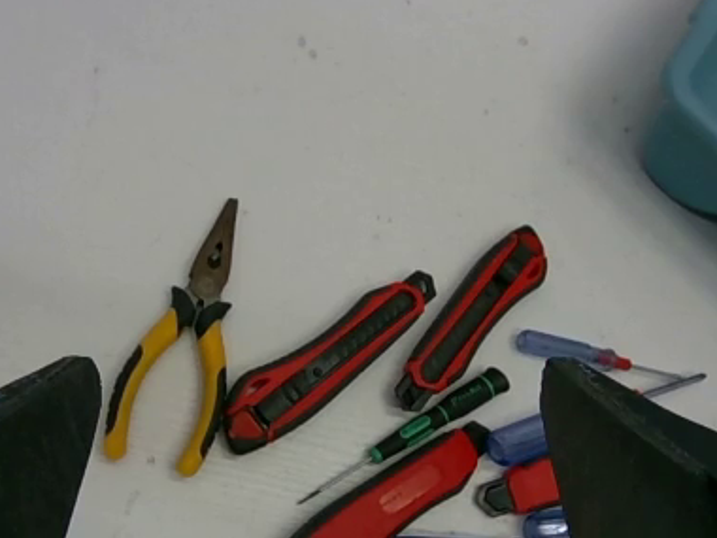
- the screwdriver near x=489, y=384 side relative to gripper (left/right): right
- jaw tip to the pliers near x=197, y=308 distance (mm): 265
- the screwdriver near x=489, y=384 approach-axis distance ahead of gripper (mm): 155
